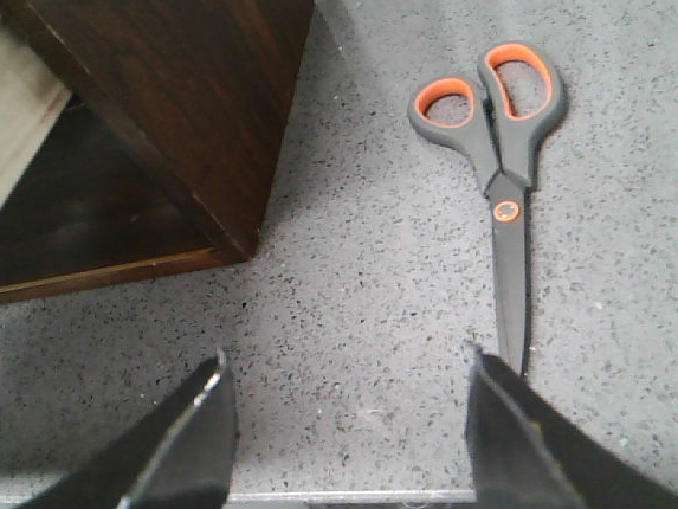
**Question:** Which is more close to camera, the spot at column 73, row 309 or the worktop near column 357, row 277?
**Answer:** Pretty sure it's the worktop near column 357, row 277.

**Question:** Which is more close to camera, the spot at column 21, row 401 or the spot at column 291, row 72?
**Answer:** Pretty sure it's the spot at column 21, row 401.

**Question:** Which is more close to camera, the spot at column 111, row 91 or the spot at column 432, row 281?
**Answer:** Pretty sure it's the spot at column 111, row 91.

**Question:** How far is the spot at column 291, row 72 away from the worktop near column 357, row 277?
**Answer:** Close to 0.146 meters.

**Question:** How far do you reckon the spot at column 163, row 103 is from the spot at column 111, row 91?
**Answer:** Around 0.025 meters, point to point.

**Question:** Please determine how far apart the spot at column 21, row 401 and the spot at column 73, row 309 are.
**Answer:** That's roughly 0.048 meters.

**Question:** How far into the scene is the spot at column 163, row 103, counting from the camera?
**Answer:** About 0.213 meters.

